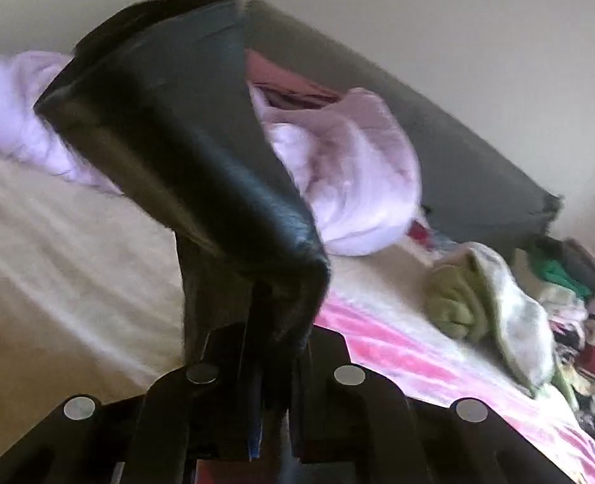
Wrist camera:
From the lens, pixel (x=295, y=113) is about 49.7in away.
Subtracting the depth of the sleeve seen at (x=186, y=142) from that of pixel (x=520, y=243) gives 76.6in.
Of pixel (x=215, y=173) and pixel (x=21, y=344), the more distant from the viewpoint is pixel (x=21, y=344).
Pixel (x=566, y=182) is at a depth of 81.3in.
